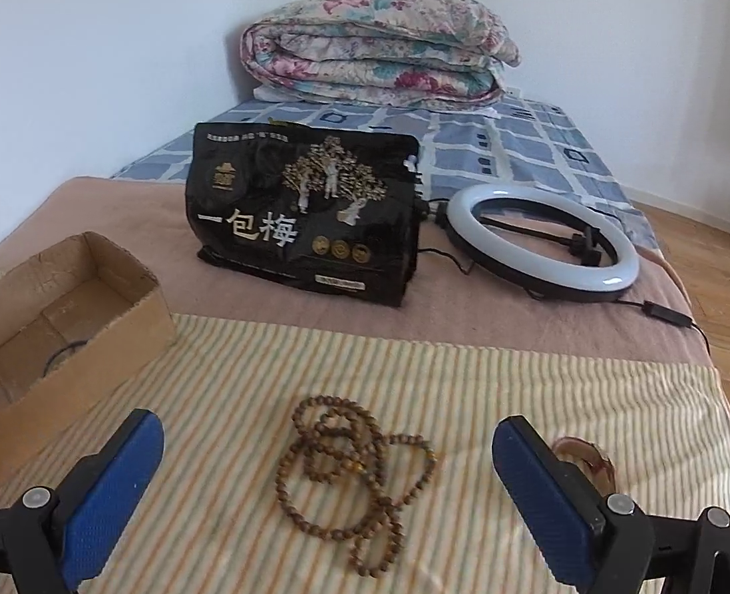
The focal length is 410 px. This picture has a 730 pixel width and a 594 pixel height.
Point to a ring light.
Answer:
[541,242]

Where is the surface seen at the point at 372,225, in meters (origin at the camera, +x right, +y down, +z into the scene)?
(0.007, -0.061, 0.347)

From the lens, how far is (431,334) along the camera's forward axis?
355 millimetres

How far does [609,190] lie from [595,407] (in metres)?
0.578

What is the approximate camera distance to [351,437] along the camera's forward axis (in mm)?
263

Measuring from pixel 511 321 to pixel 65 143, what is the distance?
0.767 meters

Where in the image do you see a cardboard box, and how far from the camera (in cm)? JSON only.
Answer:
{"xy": [122, 325], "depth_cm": 26.6}

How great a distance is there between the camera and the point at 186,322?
348mm

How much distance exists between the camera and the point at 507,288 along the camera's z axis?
0.406 meters

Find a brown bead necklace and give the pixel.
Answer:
(347, 472)

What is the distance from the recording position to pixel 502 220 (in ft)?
1.666

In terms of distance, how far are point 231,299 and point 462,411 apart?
236mm

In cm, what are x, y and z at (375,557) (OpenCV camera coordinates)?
(1.0, 15.1, 20.5)

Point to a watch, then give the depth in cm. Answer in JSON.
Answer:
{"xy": [583, 454], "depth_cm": 24.7}

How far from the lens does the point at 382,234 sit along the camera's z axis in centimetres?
34.5

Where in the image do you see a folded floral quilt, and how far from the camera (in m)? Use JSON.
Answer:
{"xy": [375, 50], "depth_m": 0.939}

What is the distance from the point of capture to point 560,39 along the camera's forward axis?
3.748ft

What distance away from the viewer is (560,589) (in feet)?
0.596

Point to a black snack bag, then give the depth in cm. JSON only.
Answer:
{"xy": [307, 212], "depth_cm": 36.9}

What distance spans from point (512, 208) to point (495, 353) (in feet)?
0.906

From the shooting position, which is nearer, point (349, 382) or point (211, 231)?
point (349, 382)

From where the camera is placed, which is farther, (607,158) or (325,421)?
(607,158)

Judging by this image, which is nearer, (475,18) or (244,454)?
(244,454)
